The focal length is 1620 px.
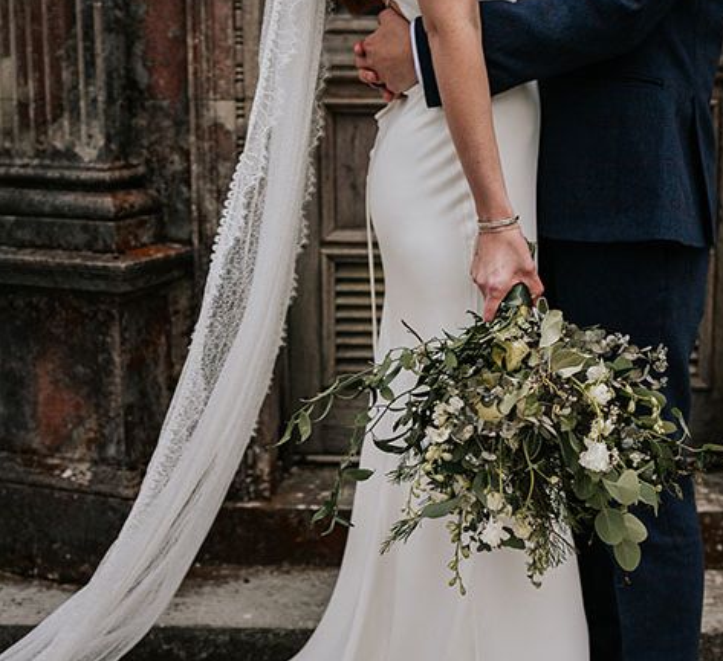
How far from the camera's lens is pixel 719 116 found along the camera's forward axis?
14.2ft

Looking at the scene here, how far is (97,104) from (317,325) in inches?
34.4

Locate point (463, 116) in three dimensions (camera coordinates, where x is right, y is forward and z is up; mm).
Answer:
(189, 3001, 396)

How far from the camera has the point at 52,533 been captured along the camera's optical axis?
422cm

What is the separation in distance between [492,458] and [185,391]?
89 cm

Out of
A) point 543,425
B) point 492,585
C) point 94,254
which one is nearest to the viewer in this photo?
point 543,425

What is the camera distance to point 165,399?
14.0 ft

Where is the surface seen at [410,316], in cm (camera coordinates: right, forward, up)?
(10, 326, 3)

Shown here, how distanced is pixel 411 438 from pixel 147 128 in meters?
1.66

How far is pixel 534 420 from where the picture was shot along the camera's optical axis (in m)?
2.74

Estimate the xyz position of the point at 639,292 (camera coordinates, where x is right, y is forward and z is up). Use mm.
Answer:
(546, 3184, 75)

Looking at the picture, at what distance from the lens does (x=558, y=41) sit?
300cm

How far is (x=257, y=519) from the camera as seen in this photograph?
4.29 m

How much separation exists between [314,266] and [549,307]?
137cm

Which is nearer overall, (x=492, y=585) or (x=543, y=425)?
(x=543, y=425)

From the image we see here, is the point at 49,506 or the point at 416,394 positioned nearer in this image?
the point at 416,394

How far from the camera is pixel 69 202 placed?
4103mm

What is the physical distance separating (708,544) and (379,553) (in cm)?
123

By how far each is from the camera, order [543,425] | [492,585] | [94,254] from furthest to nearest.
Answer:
[94,254] > [492,585] > [543,425]

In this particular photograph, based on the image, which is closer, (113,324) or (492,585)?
(492,585)

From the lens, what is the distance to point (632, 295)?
3187mm

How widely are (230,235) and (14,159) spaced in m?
1.04

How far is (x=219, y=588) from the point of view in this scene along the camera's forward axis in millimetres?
4125
